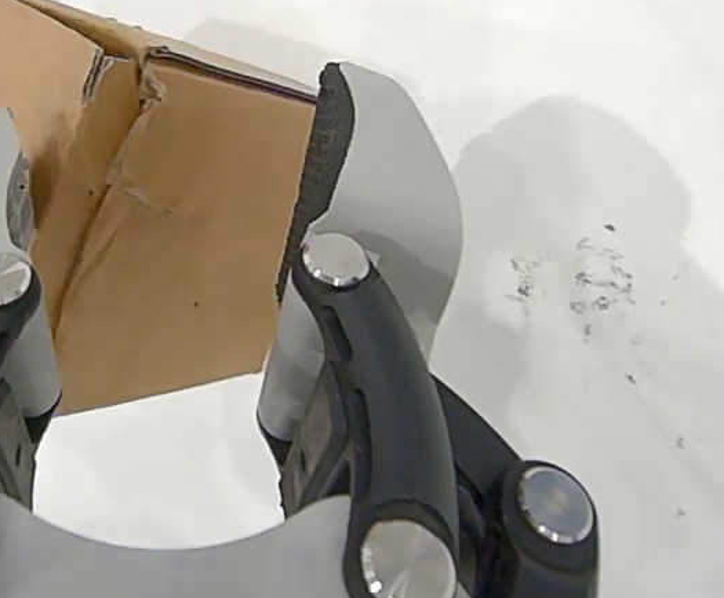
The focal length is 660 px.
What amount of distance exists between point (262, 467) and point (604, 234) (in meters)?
0.114

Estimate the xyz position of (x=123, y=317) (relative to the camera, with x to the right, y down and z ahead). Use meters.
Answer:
(-0.050, 0.006, 0.135)

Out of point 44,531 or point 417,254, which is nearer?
point 44,531

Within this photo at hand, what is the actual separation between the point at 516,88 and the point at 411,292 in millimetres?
85

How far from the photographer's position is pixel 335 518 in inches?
2.80

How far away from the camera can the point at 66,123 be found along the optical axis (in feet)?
0.375

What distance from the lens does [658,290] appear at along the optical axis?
153mm

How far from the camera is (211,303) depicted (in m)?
0.149

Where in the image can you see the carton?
[162,229]

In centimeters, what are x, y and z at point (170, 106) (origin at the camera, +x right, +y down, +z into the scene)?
(-3.6, -3.3, 11.5)

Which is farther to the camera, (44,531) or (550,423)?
(550,423)

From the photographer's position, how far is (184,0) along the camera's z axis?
21.1 cm

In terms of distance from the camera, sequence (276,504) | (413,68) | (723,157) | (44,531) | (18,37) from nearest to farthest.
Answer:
(44,531) → (18,37) → (723,157) → (413,68) → (276,504)

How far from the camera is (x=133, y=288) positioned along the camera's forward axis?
0.133 metres

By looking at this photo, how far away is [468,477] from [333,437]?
0.61 inches

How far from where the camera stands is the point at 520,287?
0.166 meters

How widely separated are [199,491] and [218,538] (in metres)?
0.014

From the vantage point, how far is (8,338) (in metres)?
0.076
